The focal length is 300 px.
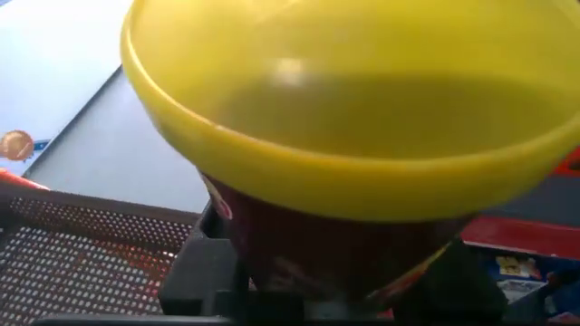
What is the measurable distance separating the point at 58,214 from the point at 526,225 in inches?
24.37

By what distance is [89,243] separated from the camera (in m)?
0.443

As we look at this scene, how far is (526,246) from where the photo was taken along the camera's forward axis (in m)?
0.345

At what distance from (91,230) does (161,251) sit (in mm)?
111

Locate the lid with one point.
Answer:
(362,118)

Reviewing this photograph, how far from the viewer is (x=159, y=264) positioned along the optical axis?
436 millimetres

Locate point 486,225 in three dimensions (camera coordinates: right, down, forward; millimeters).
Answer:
(223, 67, 338)

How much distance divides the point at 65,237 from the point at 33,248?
0.044m

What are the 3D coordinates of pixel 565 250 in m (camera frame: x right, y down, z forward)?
(0.313, 0.095, 0.338)

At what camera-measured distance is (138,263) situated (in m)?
0.436

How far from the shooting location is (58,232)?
1.483 ft

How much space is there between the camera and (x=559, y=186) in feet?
1.170

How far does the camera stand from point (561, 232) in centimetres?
32.6

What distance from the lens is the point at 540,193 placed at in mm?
355
